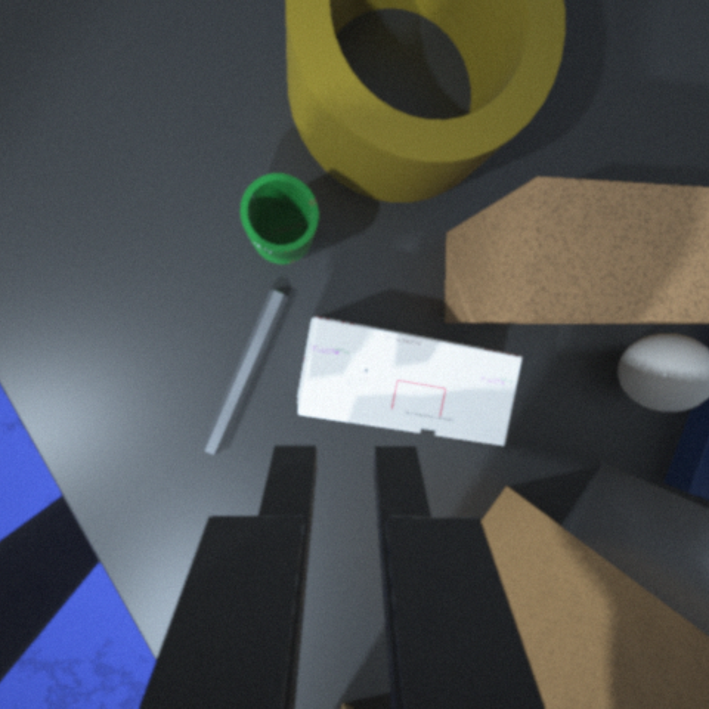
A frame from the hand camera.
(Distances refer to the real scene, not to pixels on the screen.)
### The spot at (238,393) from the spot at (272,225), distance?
about 8.0 cm

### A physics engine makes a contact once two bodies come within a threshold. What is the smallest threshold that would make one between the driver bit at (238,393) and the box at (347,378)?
about 1.4 cm

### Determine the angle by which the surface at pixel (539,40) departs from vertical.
about 90 degrees

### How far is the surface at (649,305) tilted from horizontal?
about 0 degrees

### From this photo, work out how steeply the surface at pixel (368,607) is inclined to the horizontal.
about 0 degrees

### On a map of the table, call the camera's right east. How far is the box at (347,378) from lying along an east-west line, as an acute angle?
about 11 degrees

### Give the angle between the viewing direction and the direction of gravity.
about 10 degrees

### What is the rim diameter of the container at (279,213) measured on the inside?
about 2.5 cm

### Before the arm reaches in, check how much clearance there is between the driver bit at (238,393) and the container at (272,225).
about 1.3 cm

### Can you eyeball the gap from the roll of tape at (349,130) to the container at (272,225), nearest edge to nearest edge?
about 2.2 cm

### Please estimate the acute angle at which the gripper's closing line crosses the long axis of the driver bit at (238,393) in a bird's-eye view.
about 67 degrees

